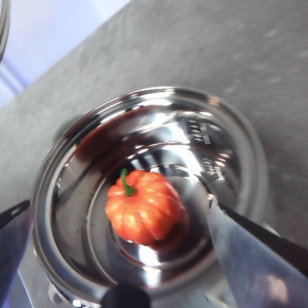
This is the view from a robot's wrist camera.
gripper pushed 7.6cm where it points... still short of the orange pumpkin near (x=143, y=206)? (Y/N)

Y

Operator check: the orange pumpkin near (x=143, y=206) left or right of TCP? Tell me briefly.

Right for the orange pumpkin near (x=143, y=206).

